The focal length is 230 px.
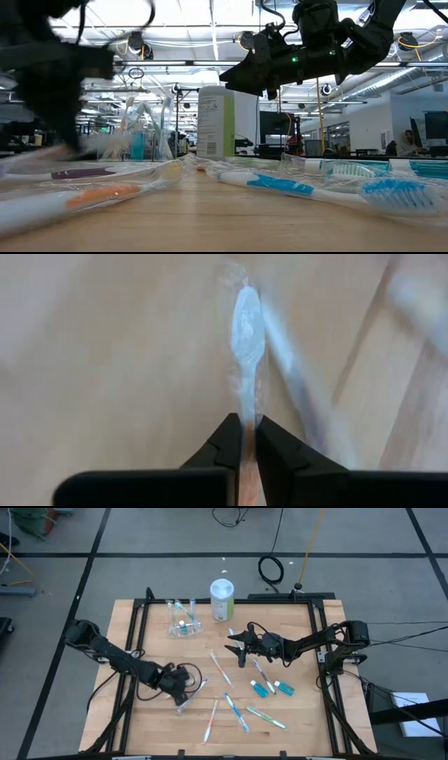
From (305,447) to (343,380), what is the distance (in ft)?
0.331

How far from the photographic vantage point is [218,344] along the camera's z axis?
0.148 metres

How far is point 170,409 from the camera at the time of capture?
0.459ft

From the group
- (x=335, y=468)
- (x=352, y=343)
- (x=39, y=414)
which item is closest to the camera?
(x=335, y=468)

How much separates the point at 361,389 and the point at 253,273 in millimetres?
109

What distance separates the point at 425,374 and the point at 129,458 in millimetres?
207

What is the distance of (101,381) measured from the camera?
0.453 feet

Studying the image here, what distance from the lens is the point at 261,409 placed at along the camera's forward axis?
14.6cm

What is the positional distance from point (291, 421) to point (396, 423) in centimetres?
7.4

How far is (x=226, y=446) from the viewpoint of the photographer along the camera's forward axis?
0.235ft

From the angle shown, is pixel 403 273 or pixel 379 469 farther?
pixel 403 273

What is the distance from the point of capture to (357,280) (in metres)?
0.164

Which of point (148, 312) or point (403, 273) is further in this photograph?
point (403, 273)

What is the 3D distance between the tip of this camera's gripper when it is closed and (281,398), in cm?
4.7

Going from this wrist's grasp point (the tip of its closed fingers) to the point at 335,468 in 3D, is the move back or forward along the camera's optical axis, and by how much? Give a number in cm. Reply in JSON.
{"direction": "back", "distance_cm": 5.1}

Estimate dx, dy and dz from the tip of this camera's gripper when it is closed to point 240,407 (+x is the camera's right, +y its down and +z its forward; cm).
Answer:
(0.0, -0.3, 3.5)

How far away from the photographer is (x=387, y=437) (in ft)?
0.496

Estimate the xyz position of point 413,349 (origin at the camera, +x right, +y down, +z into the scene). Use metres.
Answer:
(0.134, -0.024, 0.161)

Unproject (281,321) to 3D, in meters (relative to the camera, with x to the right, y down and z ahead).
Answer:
(0.038, -0.041, 0.154)

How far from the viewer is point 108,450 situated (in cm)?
13.3

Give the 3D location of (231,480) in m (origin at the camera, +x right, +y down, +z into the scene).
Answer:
(0.001, 0.018, 0.040)

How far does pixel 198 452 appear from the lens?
0.068 meters

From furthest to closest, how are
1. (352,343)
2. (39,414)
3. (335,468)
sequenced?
(352,343) > (39,414) > (335,468)

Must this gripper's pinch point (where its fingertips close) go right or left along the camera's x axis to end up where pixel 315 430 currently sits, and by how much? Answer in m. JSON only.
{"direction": "right", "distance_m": 0.048}

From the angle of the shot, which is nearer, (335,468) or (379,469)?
(335,468)

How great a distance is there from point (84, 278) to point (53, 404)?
82mm
